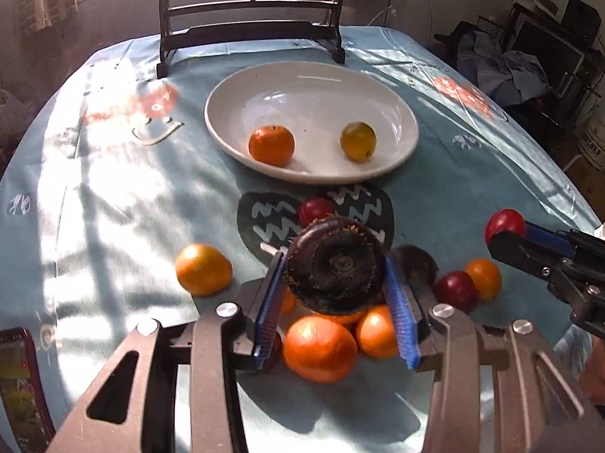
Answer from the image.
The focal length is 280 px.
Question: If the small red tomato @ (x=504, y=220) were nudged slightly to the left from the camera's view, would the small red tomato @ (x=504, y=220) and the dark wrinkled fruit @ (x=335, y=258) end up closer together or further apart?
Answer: closer together

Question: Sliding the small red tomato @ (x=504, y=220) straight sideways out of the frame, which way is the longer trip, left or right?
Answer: left

